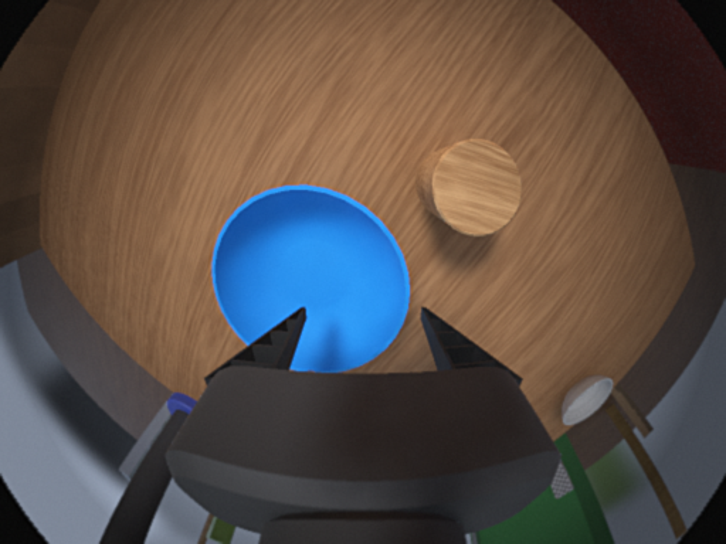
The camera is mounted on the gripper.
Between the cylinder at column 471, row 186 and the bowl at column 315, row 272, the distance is 14.1 cm.
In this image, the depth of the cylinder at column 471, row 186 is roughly 12.4 cm.
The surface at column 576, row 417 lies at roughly 25.4 cm from the camera.
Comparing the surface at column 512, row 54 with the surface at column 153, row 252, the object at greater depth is the surface at column 153, row 252.
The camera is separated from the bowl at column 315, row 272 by 21.4 cm.
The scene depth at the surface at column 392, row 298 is 19.5 cm.
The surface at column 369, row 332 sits 20.9 cm from the camera.
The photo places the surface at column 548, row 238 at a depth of 19.4 cm.
